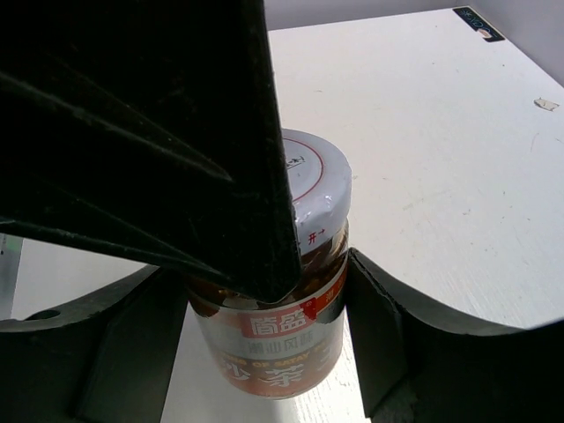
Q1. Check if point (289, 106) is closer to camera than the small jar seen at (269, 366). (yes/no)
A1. No

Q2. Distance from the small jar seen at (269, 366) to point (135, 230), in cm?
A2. Approximately 8.3 centimetres

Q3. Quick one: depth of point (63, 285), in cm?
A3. Approximately 30.6 centimetres

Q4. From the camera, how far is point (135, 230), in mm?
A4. Approximately 68 millimetres

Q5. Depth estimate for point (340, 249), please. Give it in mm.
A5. Approximately 109 millimetres

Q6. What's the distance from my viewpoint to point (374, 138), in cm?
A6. Approximately 42.0 centimetres

